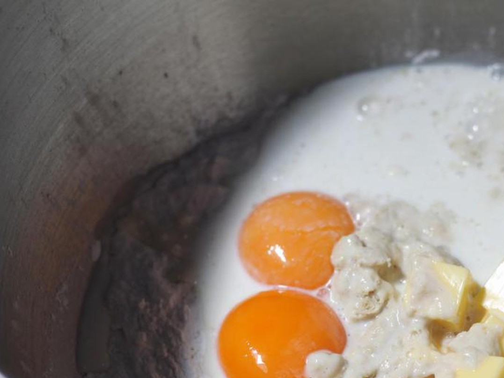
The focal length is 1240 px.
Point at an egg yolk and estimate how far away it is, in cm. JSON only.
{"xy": [277, 343], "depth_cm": 37.5}
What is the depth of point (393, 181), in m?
0.419
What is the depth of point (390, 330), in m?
0.379
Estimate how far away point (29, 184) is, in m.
0.387
